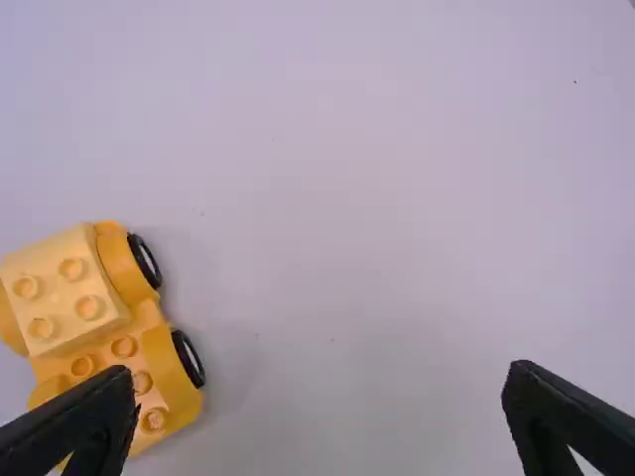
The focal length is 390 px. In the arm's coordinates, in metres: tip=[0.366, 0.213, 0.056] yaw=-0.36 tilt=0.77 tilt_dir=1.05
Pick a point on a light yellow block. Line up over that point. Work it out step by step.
Light yellow block: pixel (63, 288)
Spot straight below the gripper: (292, 376)
Offset right in the image ~ -0.090 m
Offset up in the image ~ 0.032 m
Image right, in the arm's axes = (cos(yaw), sin(yaw)) = (cos(-0.36), sin(-0.36)) = (0.936, -0.352)
Image up, in the arm's axes = (-sin(yaw), cos(yaw)) = (0.352, 0.936)
Move = offset right * image right + offset up * image up = -0.090 * (0.936, -0.352) + 0.032 * (0.352, 0.936) = (-0.073, 0.062) m
Goal = tip + move = (0.366, 0.213) + (-0.073, 0.062) = (0.293, 0.275) m
Distance to move = sqrt((-0.073)**2 + 0.062**2) = 0.096 m
Already lined up (within 0.02 m)? 0.096 >= 0.02, so no
